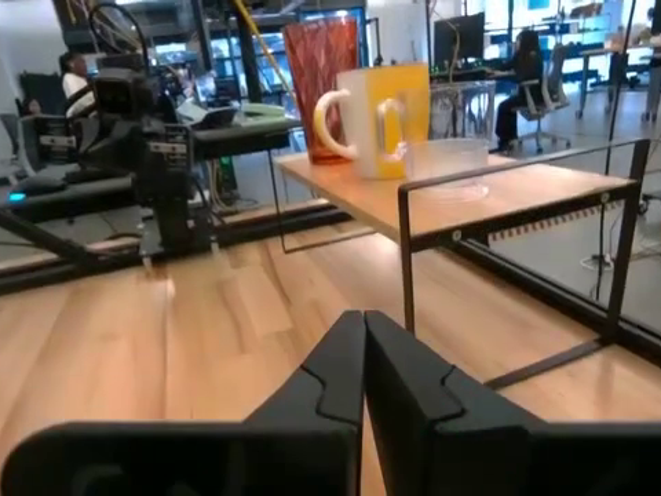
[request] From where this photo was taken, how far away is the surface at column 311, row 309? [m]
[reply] 0.521 m
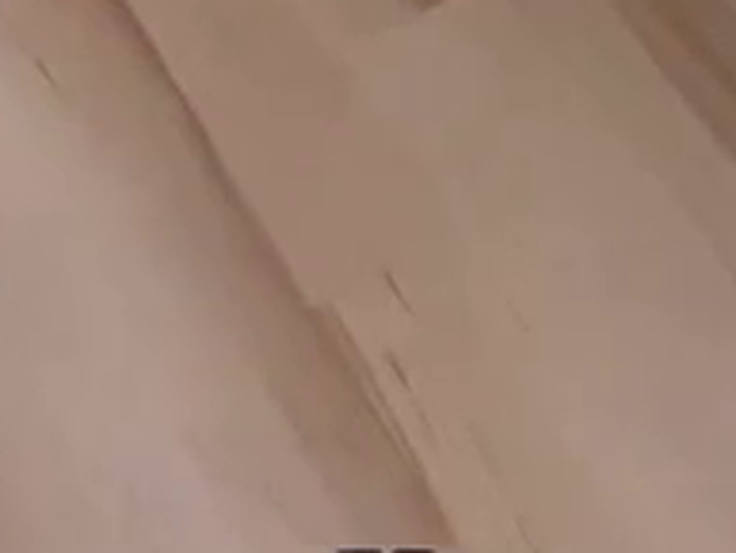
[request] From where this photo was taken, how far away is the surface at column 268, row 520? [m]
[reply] 0.299 m
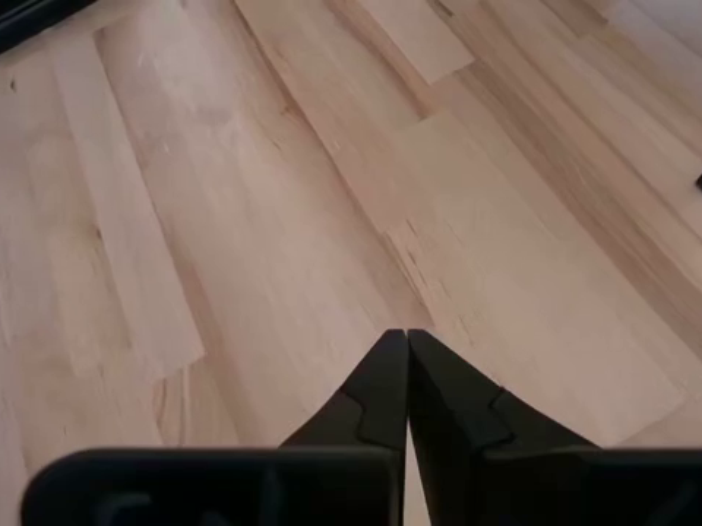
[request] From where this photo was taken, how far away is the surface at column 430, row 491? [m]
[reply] 0.083 m
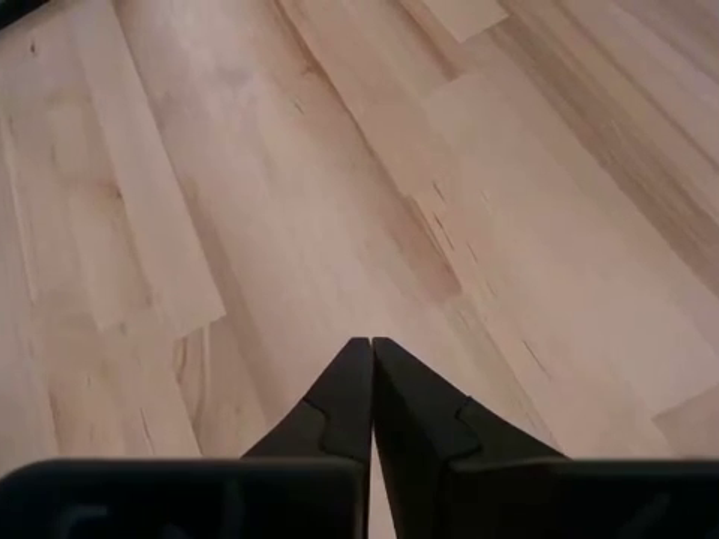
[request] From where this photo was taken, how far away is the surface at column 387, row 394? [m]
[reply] 0.085 m
